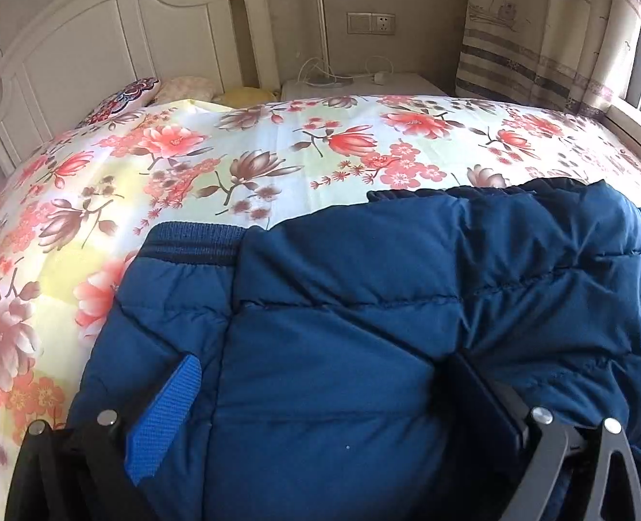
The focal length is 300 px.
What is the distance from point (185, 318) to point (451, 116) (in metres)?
0.38

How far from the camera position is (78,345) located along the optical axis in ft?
0.49

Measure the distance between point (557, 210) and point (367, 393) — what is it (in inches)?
4.96

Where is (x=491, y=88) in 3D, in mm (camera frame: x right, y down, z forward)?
(527, -543, 705)

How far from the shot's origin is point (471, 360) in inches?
3.73

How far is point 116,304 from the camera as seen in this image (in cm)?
12.3

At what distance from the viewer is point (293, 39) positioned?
0.85 metres

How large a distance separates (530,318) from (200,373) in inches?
5.36

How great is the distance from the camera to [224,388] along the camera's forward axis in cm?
10.1

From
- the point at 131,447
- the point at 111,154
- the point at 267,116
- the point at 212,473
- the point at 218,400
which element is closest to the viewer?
the point at 131,447

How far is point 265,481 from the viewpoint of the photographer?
0.251 feet

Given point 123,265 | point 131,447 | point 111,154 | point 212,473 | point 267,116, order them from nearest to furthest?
point 131,447
point 212,473
point 123,265
point 111,154
point 267,116

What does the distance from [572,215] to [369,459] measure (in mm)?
143

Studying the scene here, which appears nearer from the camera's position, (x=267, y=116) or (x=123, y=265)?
(x=123, y=265)

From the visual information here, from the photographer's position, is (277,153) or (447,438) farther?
(277,153)

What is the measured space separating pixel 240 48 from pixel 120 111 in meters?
0.47

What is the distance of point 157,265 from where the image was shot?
0.14 m

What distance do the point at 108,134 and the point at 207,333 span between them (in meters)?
0.35

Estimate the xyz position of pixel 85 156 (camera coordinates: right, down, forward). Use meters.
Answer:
(-0.277, -0.126, 0.256)

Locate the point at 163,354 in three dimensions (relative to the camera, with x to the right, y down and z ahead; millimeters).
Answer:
(-64, 38, 105)

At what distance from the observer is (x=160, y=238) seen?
5.81 inches

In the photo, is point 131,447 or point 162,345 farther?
point 162,345

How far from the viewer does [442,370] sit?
0.339 ft
